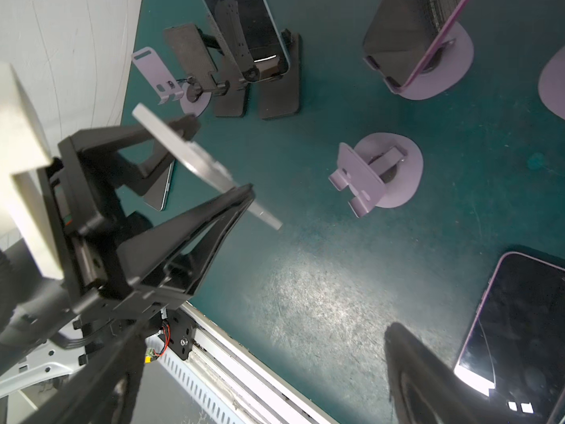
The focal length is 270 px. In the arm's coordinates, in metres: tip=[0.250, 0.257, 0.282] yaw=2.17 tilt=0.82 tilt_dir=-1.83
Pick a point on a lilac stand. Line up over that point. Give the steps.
Lilac stand: at (433, 82)
Going straight down, the gripper lands at: (393, 256)
Offset right in the picture ≈ 0.051 m
Offset up in the picture ≈ 0.181 m
Picture right, in the arm's axes = (cos(yaw), sin(yaw)) = (cos(2.17), sin(2.17)) = (-0.564, 0.826)
Picture up, in the arm's axes = (-sin(yaw), cos(yaw)) = (-0.826, -0.564)
Move = offset right * picture right + offset up * picture up = 0.051 * (-0.564, 0.826) + 0.181 * (-0.826, -0.564) = (-0.178, -0.060) m
Target = tip + move = (0.250, 0.257) + (-0.178, -0.060) = (0.072, 0.197) m
Length of the move = sqrt((-0.178)^2 + (-0.060)^2) = 0.188 m
Lined up to begin with (within 0.02 m)? 0.188 >= 0.02, so no
